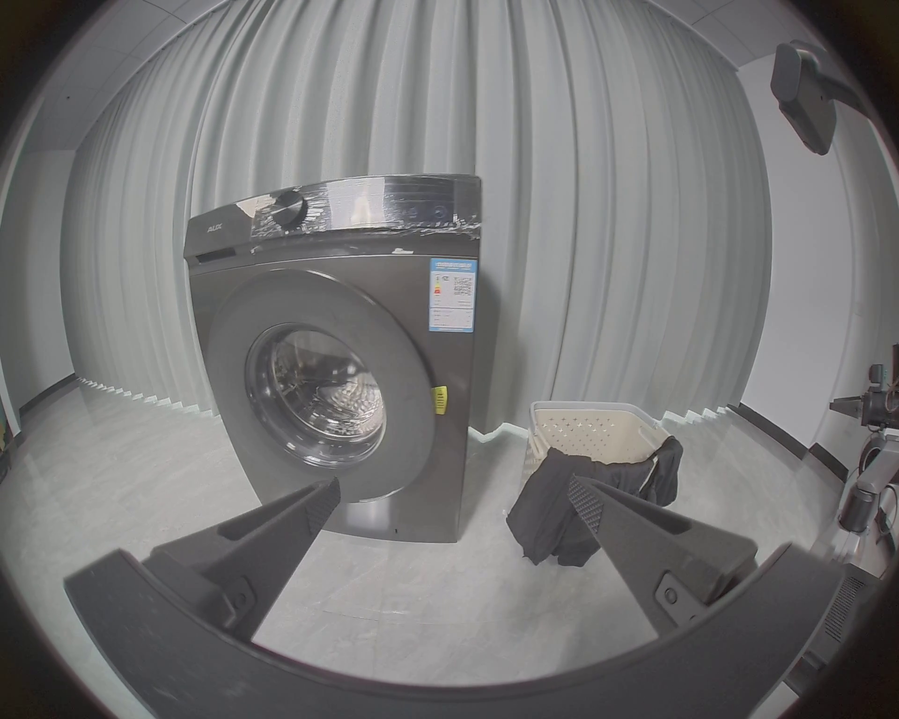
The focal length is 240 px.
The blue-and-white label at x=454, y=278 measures 6.7 centimeters across.
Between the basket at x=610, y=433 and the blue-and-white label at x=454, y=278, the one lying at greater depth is the basket.
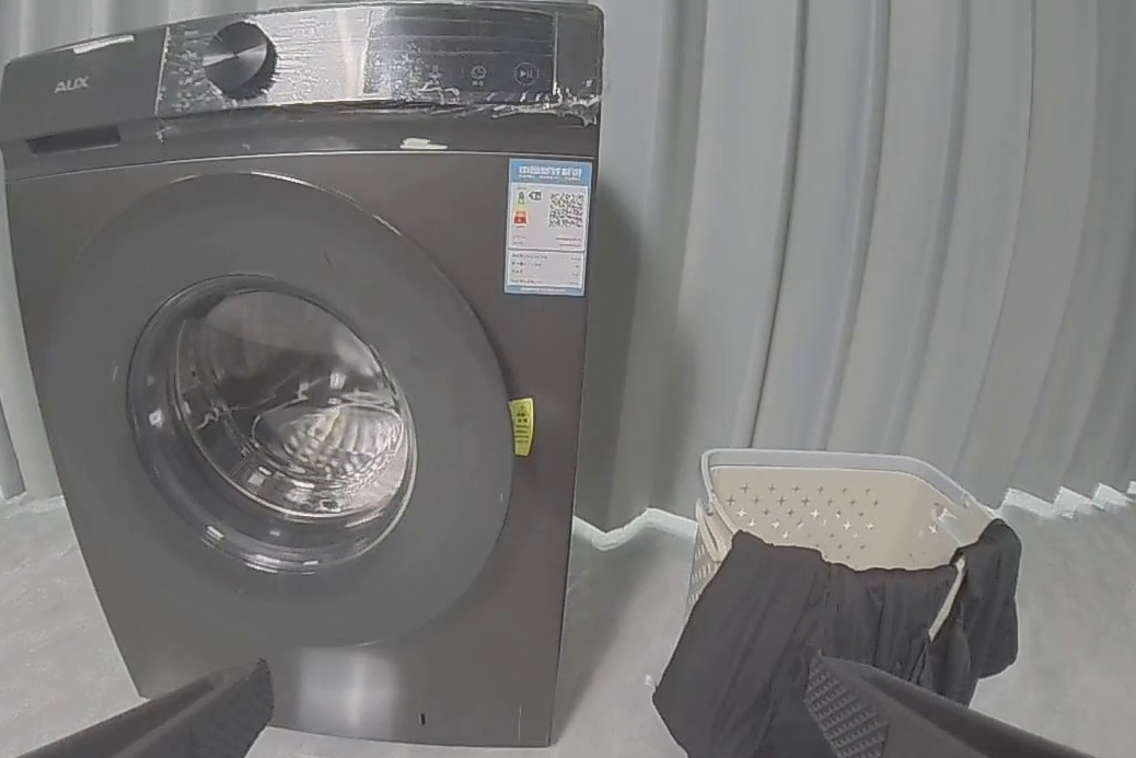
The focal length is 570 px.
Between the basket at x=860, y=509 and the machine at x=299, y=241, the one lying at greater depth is the basket.
